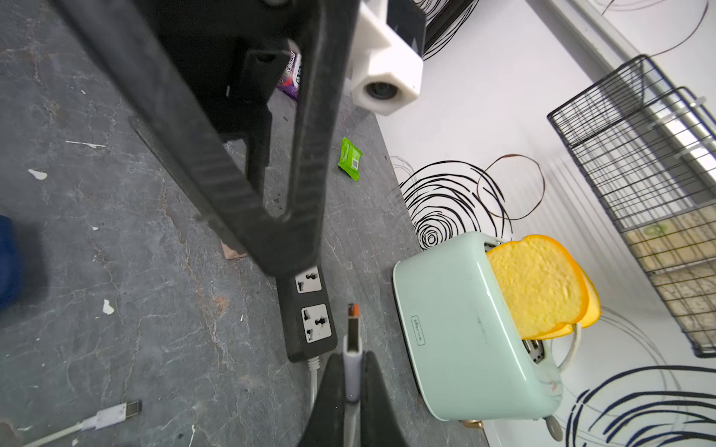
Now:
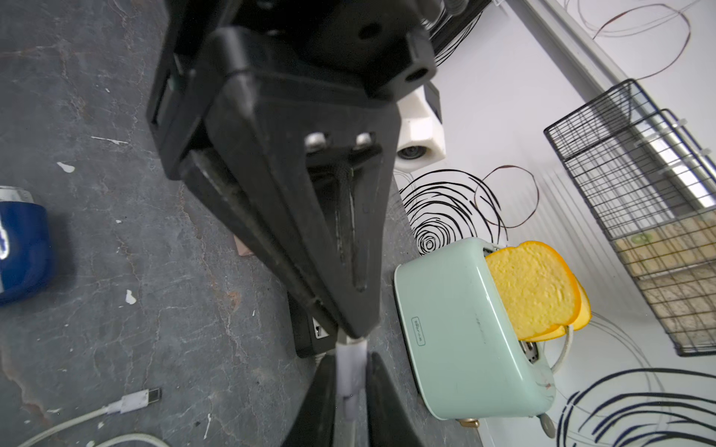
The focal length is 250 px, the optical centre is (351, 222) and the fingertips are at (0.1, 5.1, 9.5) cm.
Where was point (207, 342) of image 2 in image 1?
[192, 351]
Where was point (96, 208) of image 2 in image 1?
[71, 216]
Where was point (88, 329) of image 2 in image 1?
[61, 343]
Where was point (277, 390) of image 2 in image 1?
[267, 397]
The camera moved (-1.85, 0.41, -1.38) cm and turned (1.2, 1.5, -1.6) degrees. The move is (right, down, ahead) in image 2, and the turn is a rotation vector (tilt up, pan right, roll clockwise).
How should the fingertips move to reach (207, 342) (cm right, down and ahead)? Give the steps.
Match in image 1: (192, 351)
Lens distortion: small
Without the rotation = (192, 351) rotated by (-1.2, -1.5, 1.6) degrees = (177, 355)
Shift in x = 177 - 207 = -30 px
Pixels from centre = 177 - 351 = -174 px
Depth = (focal length * move right - pixels from centre * move ahead) / shift = (250 * (-1.85) - (-174) * (-1.38)) / (-30) = (-462.5 - 240.12) / (-30) = -702.62 / (-30) = 23.4 cm
Right of the camera ≈ -13.4 cm
Down from the camera ≈ 10.5 cm
From the fingertips = (right, down, depth) - fingertips = (-13.4, 10.5, 23.4) - (0.1, 5.1, 9.5) = (-13.5, 5.4, 13.9) cm
Between the fingers? no
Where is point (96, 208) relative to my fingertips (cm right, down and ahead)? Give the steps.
Match in image 1: (71, 216)
Lens distortion: small
Without the rotation = (71, 216) rotated by (-1.2, -1.5, 1.6) degrees = (56, 213)
Shift in x = 56 - 96 = -40 px
Pixels from centre = 56 - 351 = -295 px
Depth = (focal length * move right - pixels from centre * move ahead) / shift = (250 * (-1.85) - (-295) * (-1.38)) / (-40) = (-462.5 - 407.1) / (-40) = -869.6 / (-40) = 21.7 cm
Right of the camera = (x - centre x) * depth / focal length = (96 - 351) * 21.7 / 250 = -22.1 cm
Down from the camera = (y - centre y) * depth / focal length = (208 - 222) * 21.7 / 250 = -1.2 cm
From the fingertips = (right, down, depth) - fingertips = (-22.1, -1.2, 21.7) - (0.1, 5.1, 9.5) = (-22.2, -6.3, 12.2) cm
Between the fingers? no
